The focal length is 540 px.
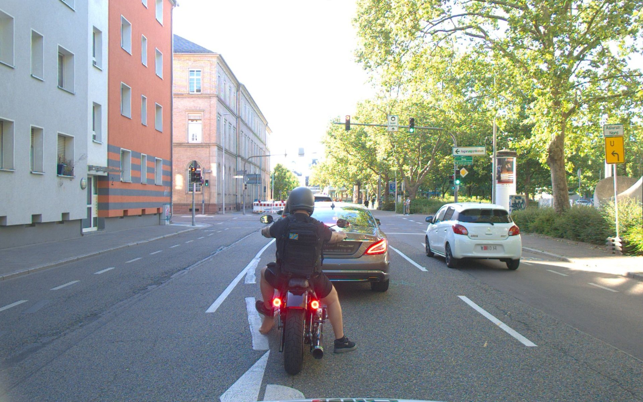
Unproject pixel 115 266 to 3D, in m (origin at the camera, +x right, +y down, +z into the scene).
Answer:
(-4.96, 1.53, 12.70)

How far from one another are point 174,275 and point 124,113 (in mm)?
15541

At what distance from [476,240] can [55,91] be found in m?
13.9

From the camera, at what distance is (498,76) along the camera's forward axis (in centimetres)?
2542

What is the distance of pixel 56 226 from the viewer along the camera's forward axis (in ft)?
58.8

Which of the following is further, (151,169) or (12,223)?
(151,169)

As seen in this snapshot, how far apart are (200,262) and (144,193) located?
564 inches

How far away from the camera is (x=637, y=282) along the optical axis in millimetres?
10736

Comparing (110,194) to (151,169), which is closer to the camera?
(110,194)

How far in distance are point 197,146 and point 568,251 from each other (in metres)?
37.6

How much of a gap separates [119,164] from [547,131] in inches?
706

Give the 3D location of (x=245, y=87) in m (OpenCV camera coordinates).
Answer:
(-9.15, -11.89, 61.23)

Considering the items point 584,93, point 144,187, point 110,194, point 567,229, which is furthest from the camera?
point 144,187

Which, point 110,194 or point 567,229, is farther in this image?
point 110,194

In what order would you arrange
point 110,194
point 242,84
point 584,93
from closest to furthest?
point 110,194 < point 584,93 < point 242,84

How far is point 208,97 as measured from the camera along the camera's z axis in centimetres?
4822

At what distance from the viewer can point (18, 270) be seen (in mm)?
11421

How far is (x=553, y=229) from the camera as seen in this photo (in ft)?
67.3

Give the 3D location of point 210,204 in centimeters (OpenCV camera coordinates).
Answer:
(-1037, 60, 4825)

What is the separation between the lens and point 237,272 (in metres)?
11.4

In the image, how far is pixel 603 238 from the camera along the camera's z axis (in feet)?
56.5

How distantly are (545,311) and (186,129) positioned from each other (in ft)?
145

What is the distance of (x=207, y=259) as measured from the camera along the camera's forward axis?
13820 millimetres
